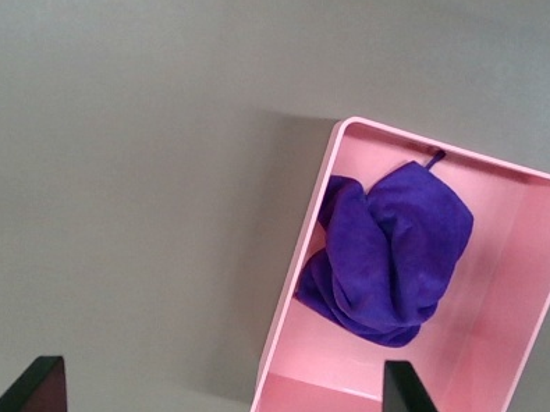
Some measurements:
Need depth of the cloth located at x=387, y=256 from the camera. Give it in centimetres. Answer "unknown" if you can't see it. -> 56.5
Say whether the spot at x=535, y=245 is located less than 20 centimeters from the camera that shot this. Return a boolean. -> false
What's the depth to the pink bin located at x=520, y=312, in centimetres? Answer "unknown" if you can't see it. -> 55.3
